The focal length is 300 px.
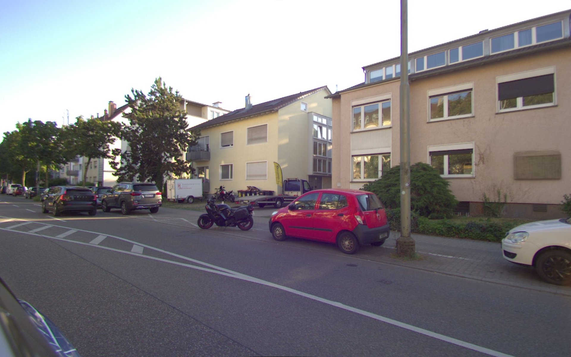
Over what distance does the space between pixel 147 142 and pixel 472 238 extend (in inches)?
932

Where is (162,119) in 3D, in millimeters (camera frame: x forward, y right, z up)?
(26951, -10802, 5098)

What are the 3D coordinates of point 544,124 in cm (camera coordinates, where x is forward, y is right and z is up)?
(1351, 1199, 234)

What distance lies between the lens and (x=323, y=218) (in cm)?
754

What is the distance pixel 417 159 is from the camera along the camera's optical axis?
56.2 ft

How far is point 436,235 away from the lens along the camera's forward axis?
381 inches

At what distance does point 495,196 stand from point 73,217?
21.3 meters

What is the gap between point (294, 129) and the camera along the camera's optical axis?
86.1 ft

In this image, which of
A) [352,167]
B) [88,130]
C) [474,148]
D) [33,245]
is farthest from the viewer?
[88,130]

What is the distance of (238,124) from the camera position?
28.0 m

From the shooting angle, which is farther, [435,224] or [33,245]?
[435,224]

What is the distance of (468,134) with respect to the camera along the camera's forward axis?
1546cm

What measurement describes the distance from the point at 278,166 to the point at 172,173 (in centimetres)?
1281

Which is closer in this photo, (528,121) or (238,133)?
(528,121)

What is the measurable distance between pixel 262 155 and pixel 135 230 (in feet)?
51.7

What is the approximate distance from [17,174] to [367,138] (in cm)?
6475

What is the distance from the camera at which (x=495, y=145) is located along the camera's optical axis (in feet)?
48.3

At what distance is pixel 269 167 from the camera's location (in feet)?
82.2

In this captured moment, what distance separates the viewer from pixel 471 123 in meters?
15.4

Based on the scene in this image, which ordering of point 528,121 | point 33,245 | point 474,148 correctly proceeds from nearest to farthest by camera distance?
point 33,245, point 528,121, point 474,148

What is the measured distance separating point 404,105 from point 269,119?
19119 millimetres

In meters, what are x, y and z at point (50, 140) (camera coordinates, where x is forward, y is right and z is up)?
(32.18, -25.03, 3.88)

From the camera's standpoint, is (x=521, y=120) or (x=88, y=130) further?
(x=88, y=130)
